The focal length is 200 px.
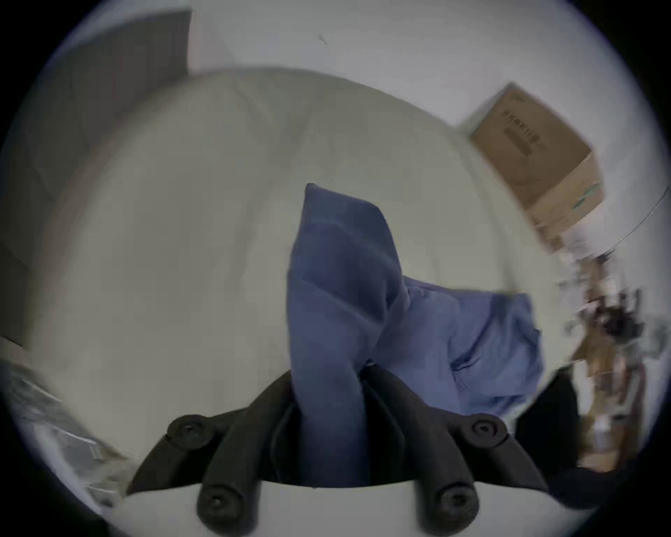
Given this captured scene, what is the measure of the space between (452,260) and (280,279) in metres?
0.232

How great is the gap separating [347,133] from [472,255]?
0.323 metres

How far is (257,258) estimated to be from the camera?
19.1 centimetres

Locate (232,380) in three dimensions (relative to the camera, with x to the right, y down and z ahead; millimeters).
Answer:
(-91, 98, 142)

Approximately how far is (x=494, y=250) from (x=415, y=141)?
0.321 m

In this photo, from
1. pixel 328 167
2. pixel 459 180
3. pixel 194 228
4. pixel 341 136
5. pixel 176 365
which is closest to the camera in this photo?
pixel 176 365

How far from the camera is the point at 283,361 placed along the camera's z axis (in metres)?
0.159

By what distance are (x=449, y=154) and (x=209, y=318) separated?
2.147ft

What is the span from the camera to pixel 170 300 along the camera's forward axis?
0.152m

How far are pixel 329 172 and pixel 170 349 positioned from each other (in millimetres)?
292

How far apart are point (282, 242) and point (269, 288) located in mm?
53

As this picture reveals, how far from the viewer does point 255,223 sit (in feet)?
0.674

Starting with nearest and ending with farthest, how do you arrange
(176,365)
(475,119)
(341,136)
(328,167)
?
(176,365) → (328,167) → (341,136) → (475,119)

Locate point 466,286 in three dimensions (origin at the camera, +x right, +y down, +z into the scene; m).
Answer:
(0.186, 0.025, 0.244)

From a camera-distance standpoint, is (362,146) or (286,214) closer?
(286,214)

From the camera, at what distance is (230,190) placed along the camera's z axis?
0.708 feet

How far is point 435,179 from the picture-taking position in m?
0.343

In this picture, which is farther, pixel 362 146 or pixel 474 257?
pixel 362 146

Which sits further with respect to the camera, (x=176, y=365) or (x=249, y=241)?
(x=249, y=241)

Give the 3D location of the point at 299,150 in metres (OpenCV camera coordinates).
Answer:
(-0.058, -0.188, 0.275)

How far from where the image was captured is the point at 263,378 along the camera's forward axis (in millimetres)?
150

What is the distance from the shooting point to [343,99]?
44.1 cm

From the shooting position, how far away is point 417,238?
253 millimetres
